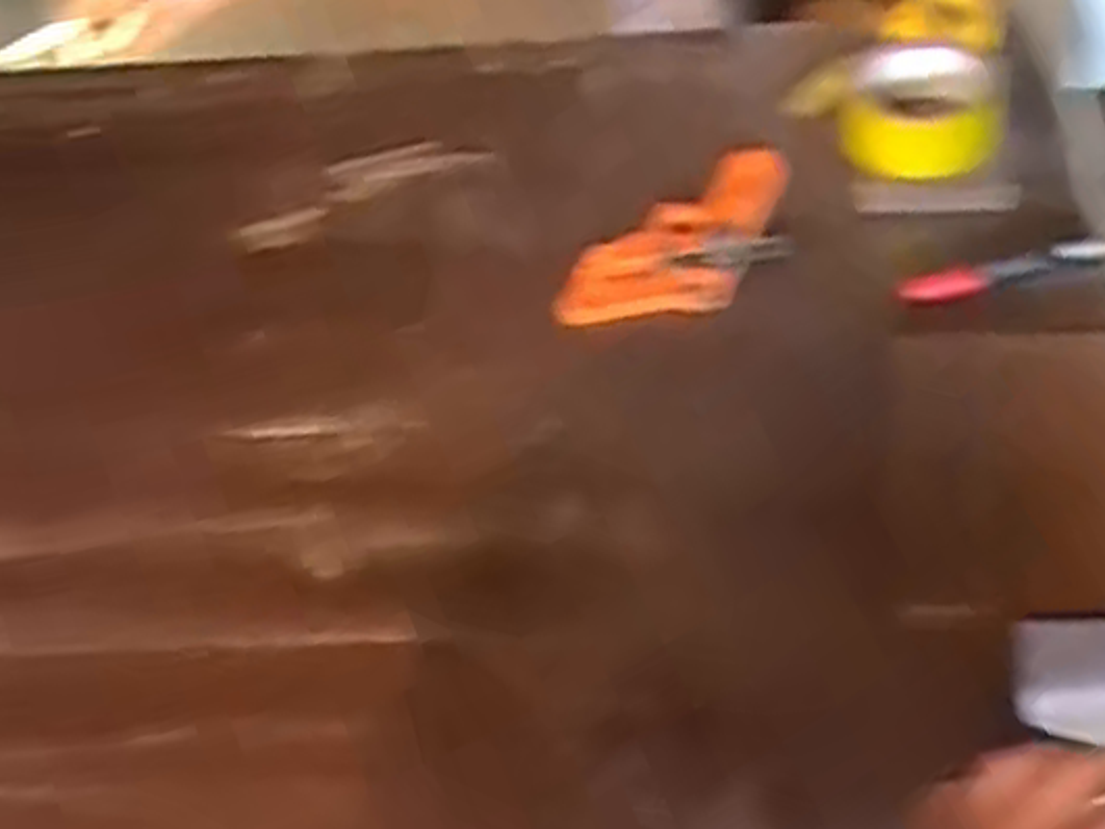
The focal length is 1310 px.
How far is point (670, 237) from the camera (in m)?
0.85
